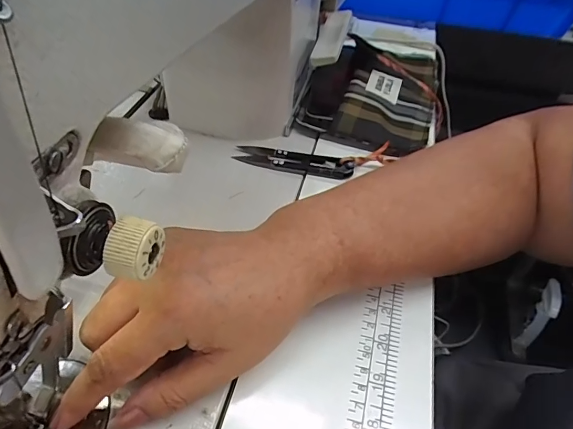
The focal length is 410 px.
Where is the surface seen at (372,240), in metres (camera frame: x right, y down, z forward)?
(0.050, 0.015, 0.240)

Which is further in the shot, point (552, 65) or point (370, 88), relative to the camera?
point (552, 65)

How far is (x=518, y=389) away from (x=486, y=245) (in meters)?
0.201

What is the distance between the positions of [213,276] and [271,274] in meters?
0.032

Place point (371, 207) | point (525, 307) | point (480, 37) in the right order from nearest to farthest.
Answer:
point (371, 207)
point (480, 37)
point (525, 307)

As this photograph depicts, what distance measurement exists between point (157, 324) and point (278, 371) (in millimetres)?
82

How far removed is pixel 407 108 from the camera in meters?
0.422

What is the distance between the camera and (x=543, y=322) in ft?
3.053

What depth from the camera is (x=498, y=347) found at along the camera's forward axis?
102.9 cm

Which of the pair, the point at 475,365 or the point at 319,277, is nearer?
the point at 319,277

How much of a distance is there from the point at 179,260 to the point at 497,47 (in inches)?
28.88

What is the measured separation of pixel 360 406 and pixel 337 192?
4.92 inches

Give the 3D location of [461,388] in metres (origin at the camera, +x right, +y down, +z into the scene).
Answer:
(0.165, 0.164, 0.389)

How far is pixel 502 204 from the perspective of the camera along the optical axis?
0.891 ft

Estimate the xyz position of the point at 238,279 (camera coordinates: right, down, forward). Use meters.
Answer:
(-0.024, 0.033, 0.206)

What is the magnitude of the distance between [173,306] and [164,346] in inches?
0.79

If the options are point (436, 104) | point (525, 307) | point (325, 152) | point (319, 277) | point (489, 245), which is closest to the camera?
point (319, 277)

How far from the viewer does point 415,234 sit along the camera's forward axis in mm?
252

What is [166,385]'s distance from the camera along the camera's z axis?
0.663 feet

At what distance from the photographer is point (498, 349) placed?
1.029 meters

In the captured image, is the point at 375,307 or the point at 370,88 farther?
the point at 370,88

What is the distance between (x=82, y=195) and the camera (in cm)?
13.5

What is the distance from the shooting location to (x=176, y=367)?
0.682 ft
